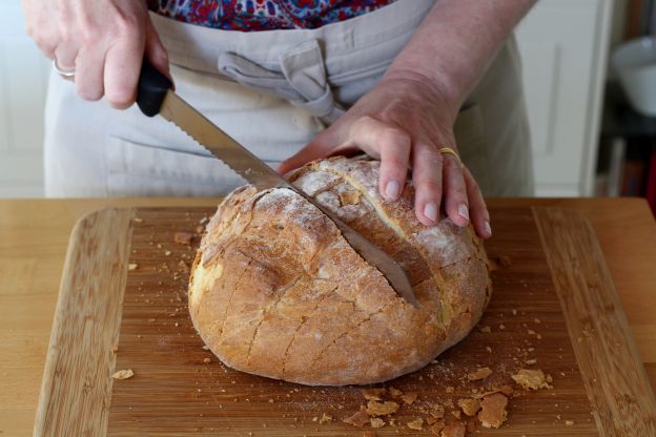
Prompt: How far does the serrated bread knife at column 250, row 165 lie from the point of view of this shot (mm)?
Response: Close to 1101 mm.

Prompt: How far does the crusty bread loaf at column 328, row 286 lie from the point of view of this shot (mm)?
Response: Close to 1021 mm.

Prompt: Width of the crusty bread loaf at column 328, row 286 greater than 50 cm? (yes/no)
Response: No.

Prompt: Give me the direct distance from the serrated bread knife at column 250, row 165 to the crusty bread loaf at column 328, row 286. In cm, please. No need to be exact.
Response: About 14 cm.

